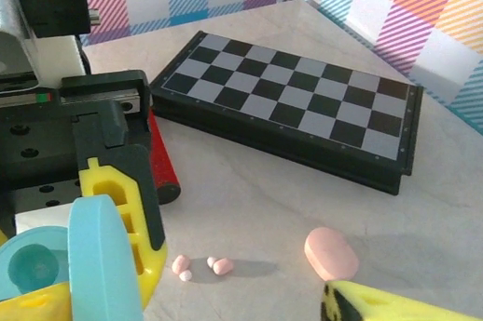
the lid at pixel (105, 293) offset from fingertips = Left 0.02 m / up 0.01 m / back 0.01 m
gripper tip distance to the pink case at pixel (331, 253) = 0.31 m
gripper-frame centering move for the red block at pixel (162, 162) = Left 0.05 m / down 0.12 m
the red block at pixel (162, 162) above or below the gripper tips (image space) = Above
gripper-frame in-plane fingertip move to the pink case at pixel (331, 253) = Right 0.13 m / down 0.17 m
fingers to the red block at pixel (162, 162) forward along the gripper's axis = 0.33 m
